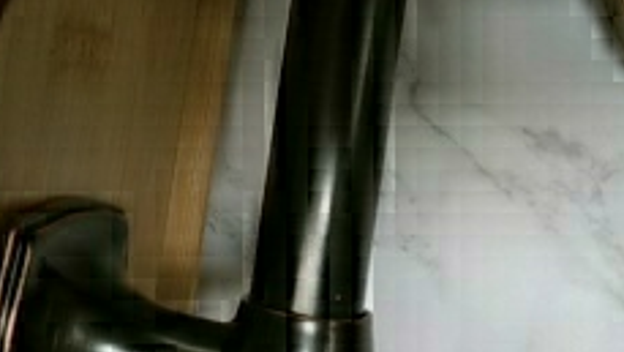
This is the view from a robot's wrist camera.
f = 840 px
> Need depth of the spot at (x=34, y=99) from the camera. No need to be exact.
14 cm.
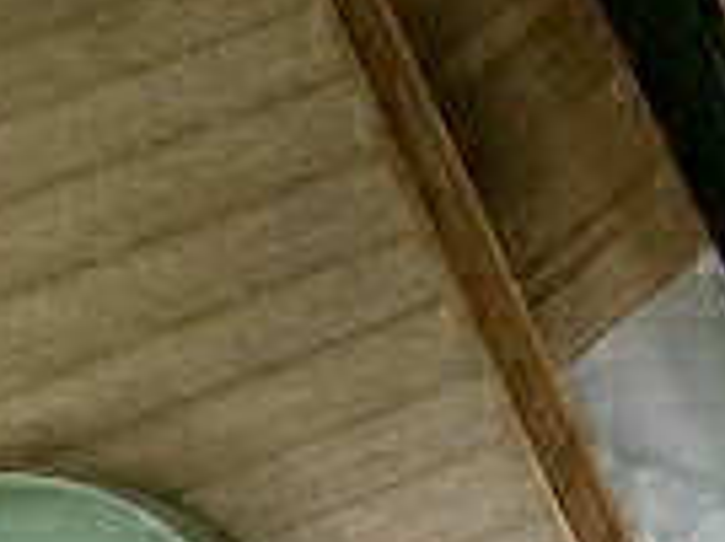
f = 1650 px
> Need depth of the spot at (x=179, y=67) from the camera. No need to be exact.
40 cm.
